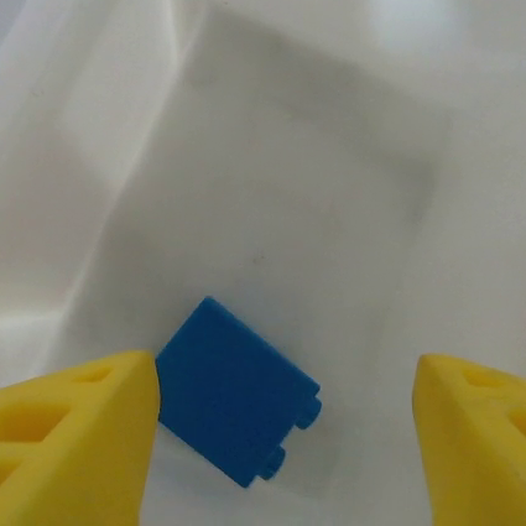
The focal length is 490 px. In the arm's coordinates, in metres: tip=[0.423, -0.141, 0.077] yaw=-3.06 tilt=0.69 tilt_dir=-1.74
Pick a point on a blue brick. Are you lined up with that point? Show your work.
Blue brick: pixel (238, 389)
Where the gripper would land if lowered vertically: (262, 359)
Gap right in the picture ≈ -0.006 m
Gap up in the picture ≈ -0.008 m
Picture right, in the arm's axes = (cos(yaw), sin(yaw)) = (cos(-3.06), sin(-3.06)) = (-0.997, -0.082)
Picture up, in the arm's axes = (-sin(yaw), cos(yaw)) = (0.082, -0.997)
Move = gap right × picture right + gap up × picture up = -0.006 × (-0.997, -0.082) + (-0.008) × (0.082, -0.997) = (0.005, 0.008) m
New position = tip + move = (0.423, -0.141) + (0.005, 0.008) = (0.428, -0.133) m
Distance to move = √(0.005² + 0.008²) = 0.009 m
Lined up (within 0.02 m)? 0.009 < 0.02, so yes
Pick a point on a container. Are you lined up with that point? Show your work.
Container: pixel (308, 180)
Where the gripper would land if lowered vertically: (262, 359)
Gap right in the picture ≈ 0.021 m
Gap up in the picture ≈ 0.057 m
Picture right, in the arm's axes = (cos(yaw), sin(yaw)) = (cos(-3.06), sin(-3.06)) = (-0.997, -0.082)
Picture up, in the arm's axes = (-sin(yaw), cos(yaw)) = (0.082, -0.997)
Move = gap right × picture right + gap up × picture up = 0.021 × (-0.997, -0.082) + 0.057 × (0.082, -0.997) = (-0.016, -0.059) m
New position = tip + move = (0.423, -0.141) + (-0.016, -0.059) = (0.407, -0.200) m
Distance to move = √((-0.016)² + (-0.059)²) = 0.061 m
Lined up (within 0.02 m)? 0.061 ≥ 0.02, so no
